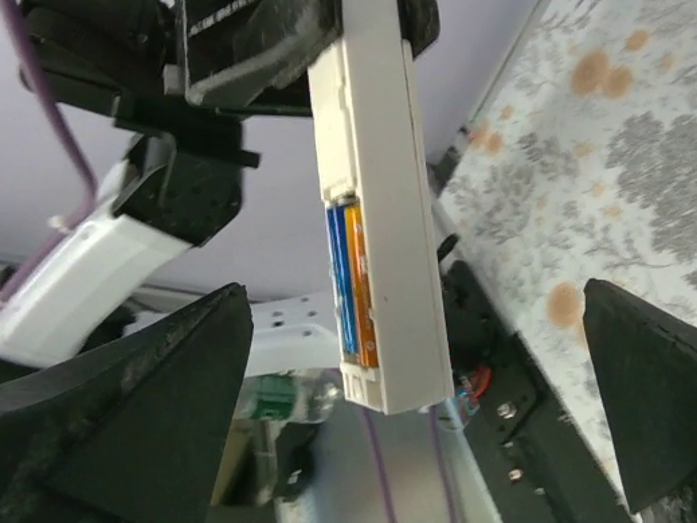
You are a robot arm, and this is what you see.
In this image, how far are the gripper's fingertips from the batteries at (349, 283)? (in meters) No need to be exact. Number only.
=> 0.02
